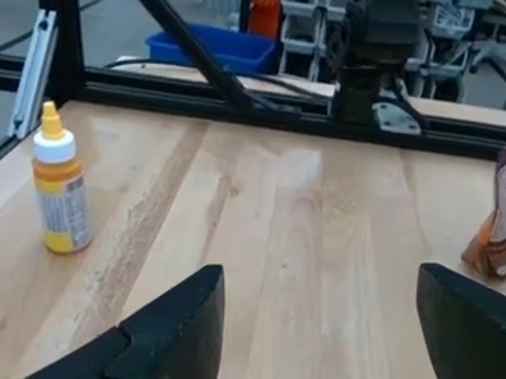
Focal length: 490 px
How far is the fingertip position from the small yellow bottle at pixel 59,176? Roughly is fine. Around 0.29 meters.
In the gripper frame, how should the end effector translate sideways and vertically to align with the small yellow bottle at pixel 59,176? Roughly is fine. 0.16 meters left; 0.05 meters down.
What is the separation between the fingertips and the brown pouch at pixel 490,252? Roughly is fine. Around 0.33 meters.
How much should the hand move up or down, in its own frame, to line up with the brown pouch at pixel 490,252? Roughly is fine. 0.12 meters down.
